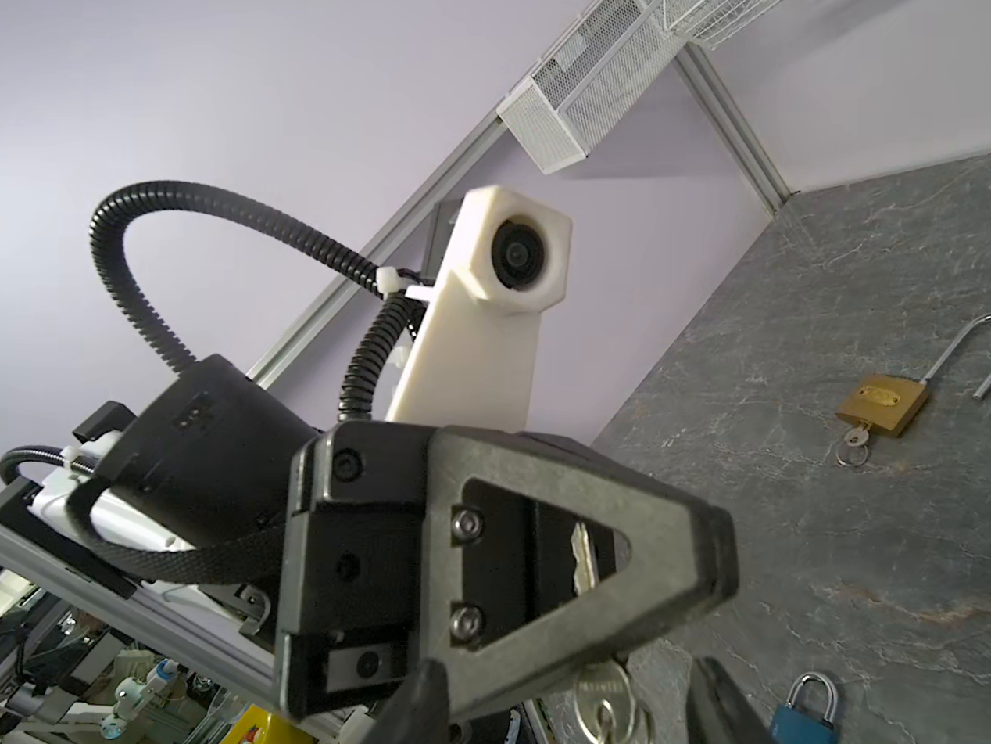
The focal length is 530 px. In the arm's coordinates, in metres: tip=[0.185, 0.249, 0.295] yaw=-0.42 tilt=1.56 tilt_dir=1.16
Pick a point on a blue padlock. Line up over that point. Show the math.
Blue padlock: pixel (805, 735)
Where the gripper would land: (615, 729)
Offset right in the image ≈ -0.049 m (measured in the arm's xy plane; from this camera angle, the point appears right of the landing spot)
Offset up in the image ≈ 0.129 m
Image right, in the arm's axes = (cos(yaw), sin(yaw)) = (cos(-0.42), sin(-0.42)) = (0.913, -0.408)
Image up, in the arm's axes = (-sin(yaw), cos(yaw)) = (0.408, 0.913)
Move = offset right × image right + offset up × image up = -0.049 × (0.913, -0.408) + 0.129 × (0.408, 0.913) = (0.008, 0.138) m
Goal = tip + move = (0.185, 0.249) + (0.008, 0.138) = (0.193, 0.387) m
Length of the move = √(0.008² + 0.138²) = 0.138 m
Lined up already (within 0.02 m)? 0.138 ≥ 0.02, so no
